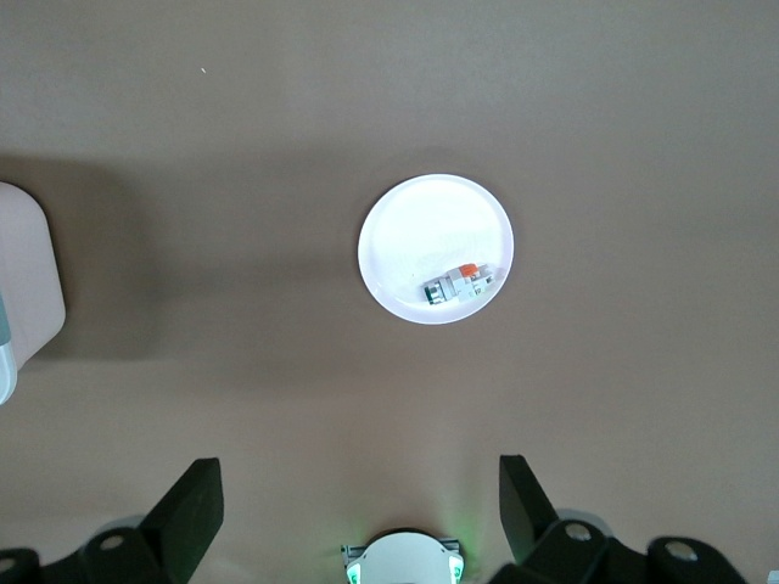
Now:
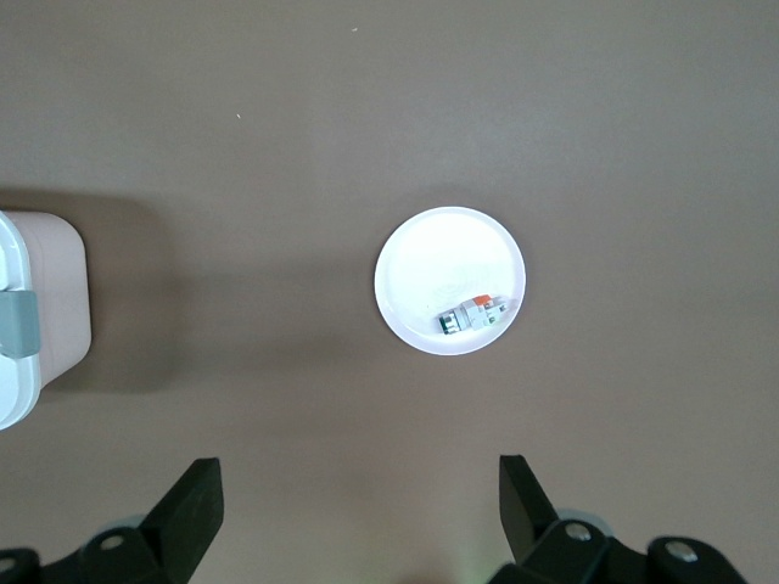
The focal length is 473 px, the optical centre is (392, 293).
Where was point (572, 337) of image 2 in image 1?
[557, 303]
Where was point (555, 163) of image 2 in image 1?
[550, 125]
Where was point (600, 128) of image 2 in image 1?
[600, 85]
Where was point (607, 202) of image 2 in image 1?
[602, 167]
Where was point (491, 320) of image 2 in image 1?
[477, 291]
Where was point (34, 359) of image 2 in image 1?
[6, 348]
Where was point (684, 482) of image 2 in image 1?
[654, 434]
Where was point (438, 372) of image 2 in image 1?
[423, 338]
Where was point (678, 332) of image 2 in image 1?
[662, 298]
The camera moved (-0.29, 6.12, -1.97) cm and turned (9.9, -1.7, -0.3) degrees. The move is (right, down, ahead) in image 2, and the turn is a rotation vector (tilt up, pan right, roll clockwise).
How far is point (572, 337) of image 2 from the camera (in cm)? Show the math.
Match in image 1: (557, 303)
Lens distortion: small
Without the rotation = (557, 303) rotated by (-9.9, 1.7, 0.3) degrees = (576, 387)
Disparity in y = 387 - 337 = 50 px
Pixels from centre = 387 - 293 = 94 px
Depth = (focal length * move down - pixels from centre * move ahead) / disparity = (473 * 6.12 - 94 * (-1.97)) / 50 = (2894.76 - (-185.18)) / 50 = 3079.94 / 50 = 61.6 cm
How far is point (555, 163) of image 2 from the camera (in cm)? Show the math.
Match in image 1: (550, 125)
Lens distortion: small
Without the rotation = (550, 125) rotated by (-9.9, 1.7, 0.3) degrees = (559, 212)
Disparity in y = 212 - 163 = 49 px
Pixels from centre = 212 - 293 = -81 px
Depth = (focal length * move down - pixels from centre * move ahead) / disparity = (473 * 6.12 - (-81) * (-1.97)) / 49 = (2894.76 - 159.57) / 49 = 2735.19 / 49 = 55.8 cm
